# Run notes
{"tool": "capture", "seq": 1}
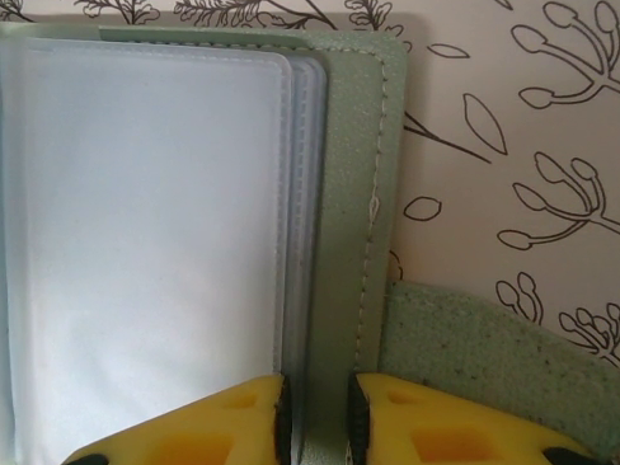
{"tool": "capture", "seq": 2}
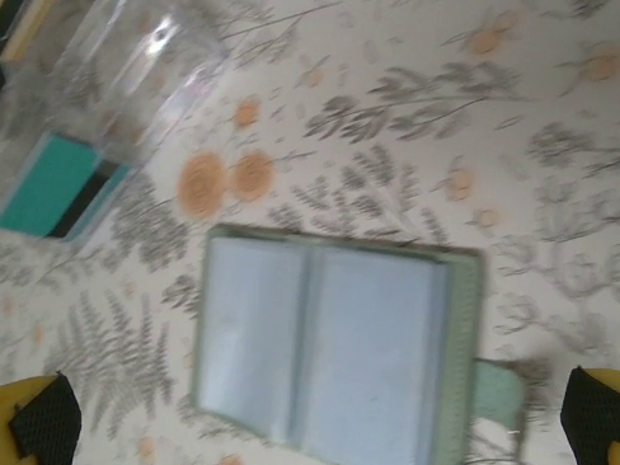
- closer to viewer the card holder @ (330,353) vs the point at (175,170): The card holder @ (330,353)
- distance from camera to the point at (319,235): 0.250 meters
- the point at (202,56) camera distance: 0.311 meters
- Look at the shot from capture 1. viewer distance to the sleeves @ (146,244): 0.094 meters
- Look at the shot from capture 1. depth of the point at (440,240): 0.085 meters
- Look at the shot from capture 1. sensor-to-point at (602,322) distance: 0.080 meters
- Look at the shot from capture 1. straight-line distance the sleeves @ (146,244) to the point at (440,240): 0.054 meters
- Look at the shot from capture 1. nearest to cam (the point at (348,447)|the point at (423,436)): The point at (423,436)
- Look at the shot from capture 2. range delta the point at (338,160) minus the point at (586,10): 0.062 meters
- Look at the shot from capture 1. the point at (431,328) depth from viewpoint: 0.088 meters
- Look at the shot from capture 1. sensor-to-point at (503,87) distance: 0.077 meters
